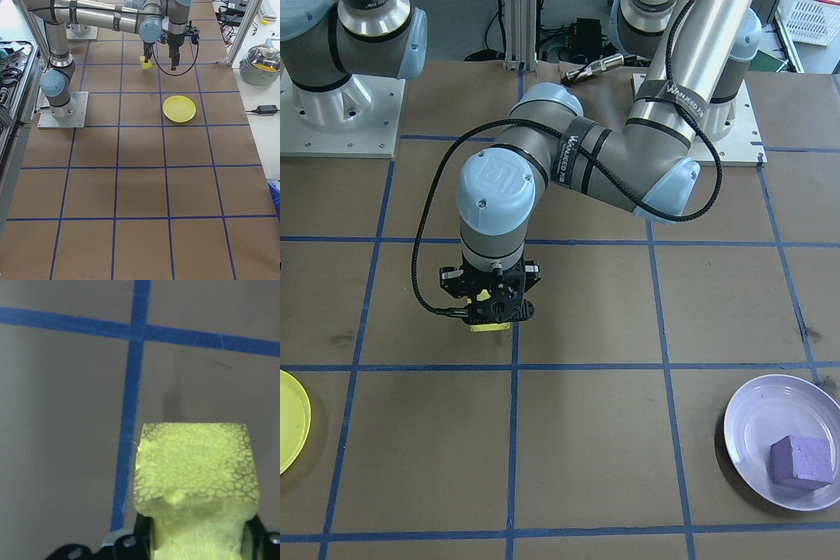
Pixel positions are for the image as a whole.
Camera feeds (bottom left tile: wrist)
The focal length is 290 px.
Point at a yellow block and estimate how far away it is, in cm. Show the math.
Location: (194, 478)
Opposite edges: (134, 491), (259, 491)
Size in pixels = 259 - 134 = 125 px
Physical size ~ 5.7 cm
Depth = focal length * physical size / size in pixels = 290 * 5.7 / 125 = 13.2 cm
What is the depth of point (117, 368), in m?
0.193
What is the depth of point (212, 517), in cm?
13.0
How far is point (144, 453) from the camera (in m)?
0.150
